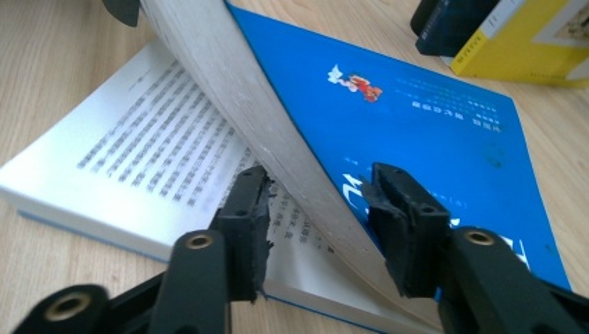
Operator: How far does the printed page @ (153, 152) lie from the point of view of this shot (centimeters)?
Robot: It's about 14.5 centimetres away.
Operator: Between the surface at (182, 130) and the surface at (202, 209), which is at greater depth?
Robot: The surface at (182, 130) is further.
Operator: Estimate the camera's range to the surface at (438, 124). Answer in centimeters.
Robot: 18.1 centimetres or so.
Operator: Guess how far the surface at (89, 183) is from the lens. Answer in centimeters.
Robot: Approximately 13.0 centimetres.
Operator: Given the surface at (84, 194) and the surface at (571, 188), return the one closer to the camera.
Robot: The surface at (84, 194) is nearer the lens.
Operator: Distance from camera to the surface at (531, 102): does it exceed 19 centimetres?
Robot: Yep
